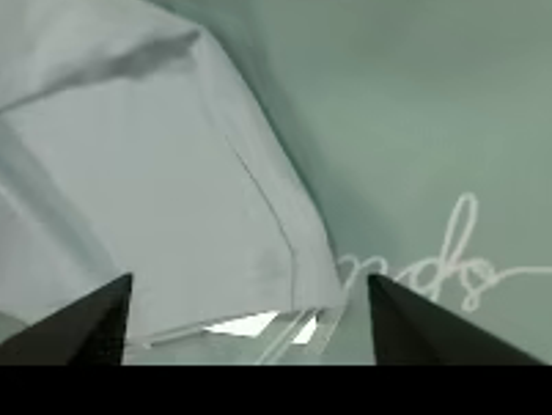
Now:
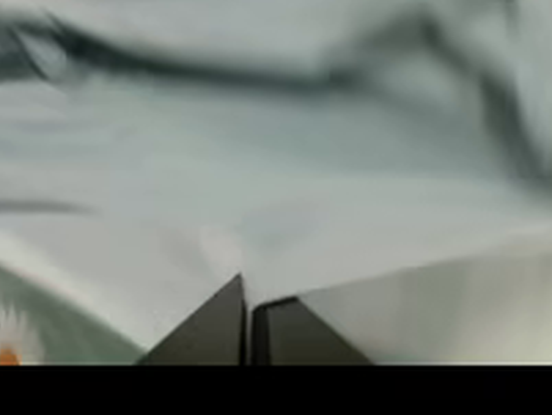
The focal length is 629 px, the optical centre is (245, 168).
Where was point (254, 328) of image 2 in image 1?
on the gripper
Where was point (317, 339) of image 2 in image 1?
on the gripper
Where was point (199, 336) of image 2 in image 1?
on the gripper
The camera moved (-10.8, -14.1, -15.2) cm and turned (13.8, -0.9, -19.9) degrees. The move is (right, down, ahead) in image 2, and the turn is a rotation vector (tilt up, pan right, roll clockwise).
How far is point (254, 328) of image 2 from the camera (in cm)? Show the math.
Same point in image 1: it moves with the camera, so can't triangulate
Estimated depth ≈ 18.4 cm
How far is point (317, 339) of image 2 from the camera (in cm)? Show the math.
Same point in image 1: it moves with the camera, so can't triangulate
Estimated depth ≈ 14.4 cm
